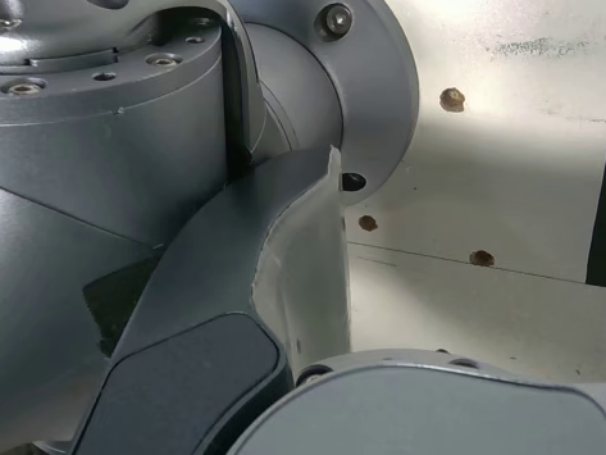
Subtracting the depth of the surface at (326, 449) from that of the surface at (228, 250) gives 3.4 cm.
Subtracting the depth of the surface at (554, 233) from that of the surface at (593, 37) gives -4.3 cm.
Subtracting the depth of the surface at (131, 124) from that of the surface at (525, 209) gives 9.6 cm.
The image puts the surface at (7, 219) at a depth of 8.9 cm.
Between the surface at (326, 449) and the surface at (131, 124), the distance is 6.3 cm.
